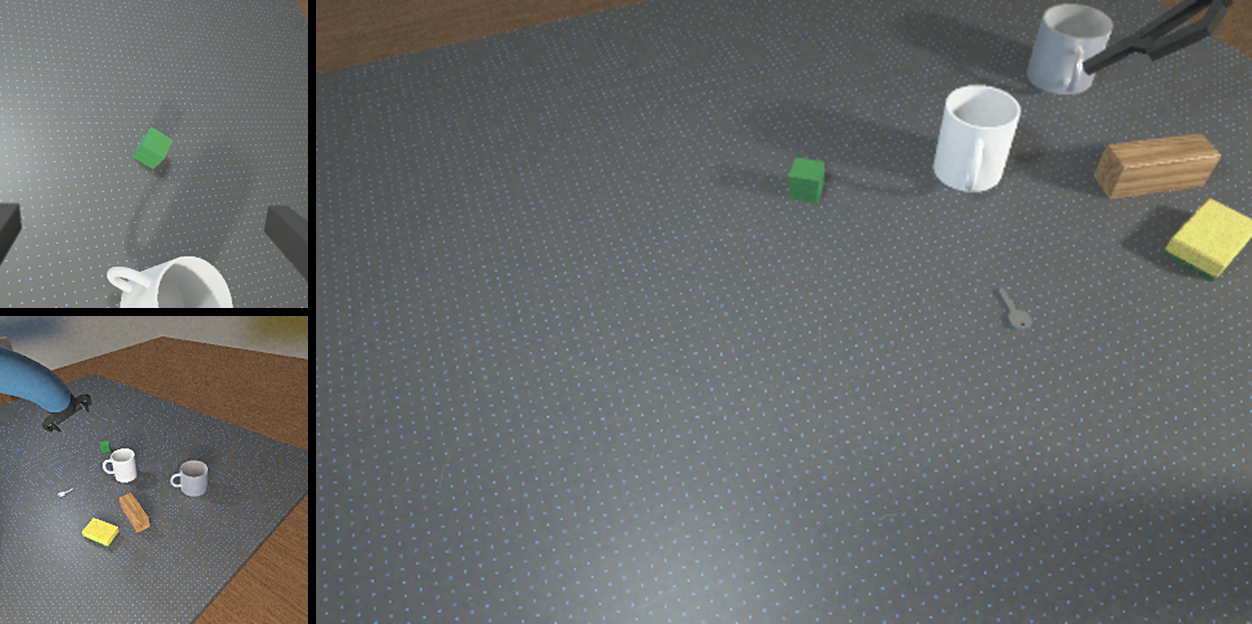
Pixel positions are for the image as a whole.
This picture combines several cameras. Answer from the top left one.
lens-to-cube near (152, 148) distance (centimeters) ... 44.6
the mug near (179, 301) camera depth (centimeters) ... 39.6
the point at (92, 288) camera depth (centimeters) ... 36.2
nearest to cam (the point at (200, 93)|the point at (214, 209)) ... point at (214, 209)
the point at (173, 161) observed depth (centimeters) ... 49.7
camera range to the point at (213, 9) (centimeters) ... 72.8
